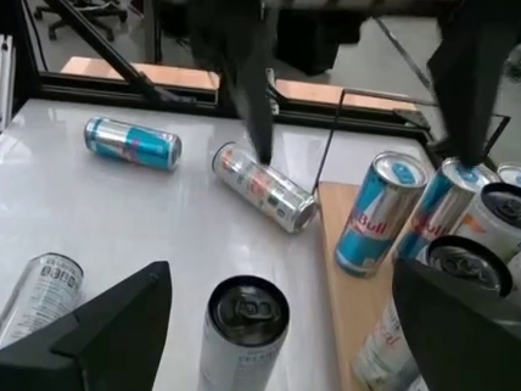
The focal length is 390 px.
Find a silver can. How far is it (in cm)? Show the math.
Location: (283, 200)
Opposite edges: (216, 152), (311, 221)
Span in pixels = sqrt((311 - 216)**2 + (221 - 152)**2) = 117 px
True span ~ 16.5 cm
Distance from the camera = focal length * true span / span in pixels = 390 * 16.5 / 117 = 55.0 cm
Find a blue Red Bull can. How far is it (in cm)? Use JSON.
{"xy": [396, 177], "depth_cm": 34.8}
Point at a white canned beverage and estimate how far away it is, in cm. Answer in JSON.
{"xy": [507, 221], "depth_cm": 28.8}
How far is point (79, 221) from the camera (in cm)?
50.2
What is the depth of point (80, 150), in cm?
60.9
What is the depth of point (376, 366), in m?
0.31
